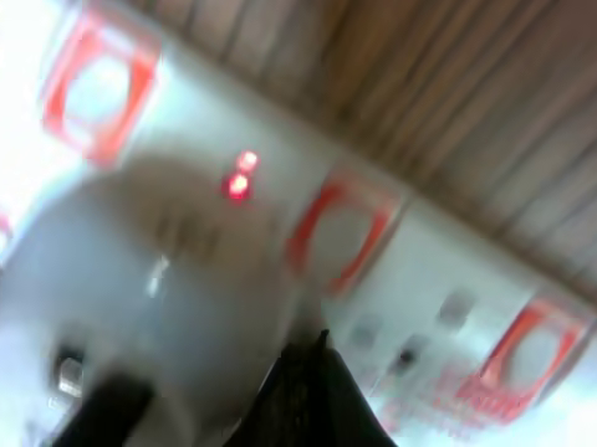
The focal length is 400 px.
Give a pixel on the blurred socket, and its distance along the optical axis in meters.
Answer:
(472,334), 0.089 meters

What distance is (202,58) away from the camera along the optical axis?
0.09 m

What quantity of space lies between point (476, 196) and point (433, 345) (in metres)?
0.04

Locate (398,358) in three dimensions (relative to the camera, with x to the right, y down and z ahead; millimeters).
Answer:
(24, 32, 93)

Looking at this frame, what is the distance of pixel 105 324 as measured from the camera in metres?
0.06

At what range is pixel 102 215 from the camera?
2.45 inches

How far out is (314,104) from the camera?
0.09m

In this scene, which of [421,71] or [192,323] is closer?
[192,323]

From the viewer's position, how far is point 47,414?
6.6cm

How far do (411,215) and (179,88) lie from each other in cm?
5.2

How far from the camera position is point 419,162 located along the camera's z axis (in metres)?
0.10

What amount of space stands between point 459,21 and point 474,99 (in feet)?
0.06

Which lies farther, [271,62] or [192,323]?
[271,62]

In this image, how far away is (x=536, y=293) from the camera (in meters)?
0.09

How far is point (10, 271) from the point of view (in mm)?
63

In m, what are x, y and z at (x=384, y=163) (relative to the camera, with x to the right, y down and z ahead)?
(0.021, -0.015, 0.098)

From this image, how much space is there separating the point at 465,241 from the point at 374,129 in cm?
3.3
